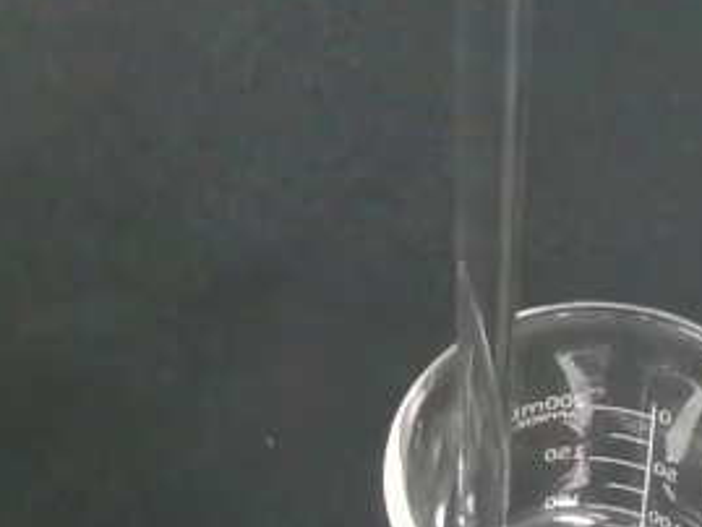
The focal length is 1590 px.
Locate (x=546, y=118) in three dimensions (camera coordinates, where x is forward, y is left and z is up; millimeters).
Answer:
(446, -54, 40)

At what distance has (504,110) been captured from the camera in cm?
44.4

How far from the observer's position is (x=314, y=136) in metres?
0.448

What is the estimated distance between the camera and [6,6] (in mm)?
496

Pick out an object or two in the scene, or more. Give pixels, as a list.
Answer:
- clear glass rod (491,155)

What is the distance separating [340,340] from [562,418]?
0.367 feet

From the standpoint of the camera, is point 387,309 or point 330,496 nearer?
point 330,496

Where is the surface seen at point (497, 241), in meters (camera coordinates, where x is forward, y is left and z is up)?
(0.414, -0.038, 0.006)

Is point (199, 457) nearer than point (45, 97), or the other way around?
point (199, 457)

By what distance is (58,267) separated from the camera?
1.391 feet

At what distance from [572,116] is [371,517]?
140mm

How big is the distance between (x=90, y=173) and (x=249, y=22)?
7.2 cm

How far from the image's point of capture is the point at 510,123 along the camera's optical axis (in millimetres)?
441

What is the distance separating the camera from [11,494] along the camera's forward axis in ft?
1.239

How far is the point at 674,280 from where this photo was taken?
0.404 meters

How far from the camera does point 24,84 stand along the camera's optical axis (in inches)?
18.59

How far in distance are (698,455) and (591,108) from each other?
17.6 centimetres

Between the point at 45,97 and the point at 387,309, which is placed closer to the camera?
the point at 387,309
